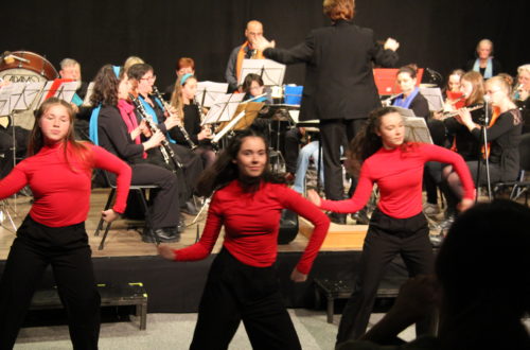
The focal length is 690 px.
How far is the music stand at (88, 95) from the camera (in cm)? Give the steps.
Edges: (90, 81), (86, 106)
True size ≈ 25.4 cm
Size in the image = sqrt((90 - 86)^2 + (106 - 81)^2) = 25 px
Distance from the camera = focal length * true size / size in the image = 690 * 25.4 / 25 = 701.0 cm
